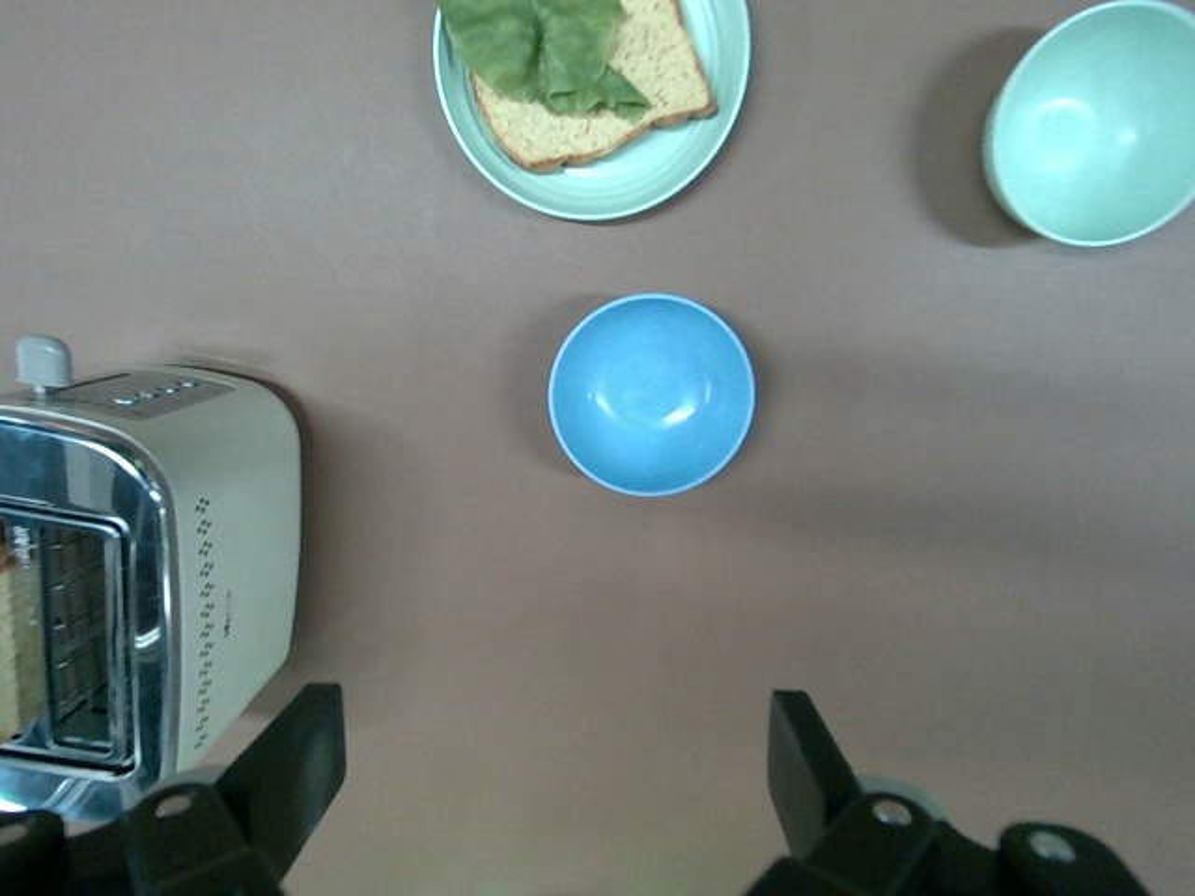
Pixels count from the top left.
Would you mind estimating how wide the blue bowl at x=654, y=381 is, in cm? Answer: 13.4 cm
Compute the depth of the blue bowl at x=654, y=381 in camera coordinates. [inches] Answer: 20.4 in
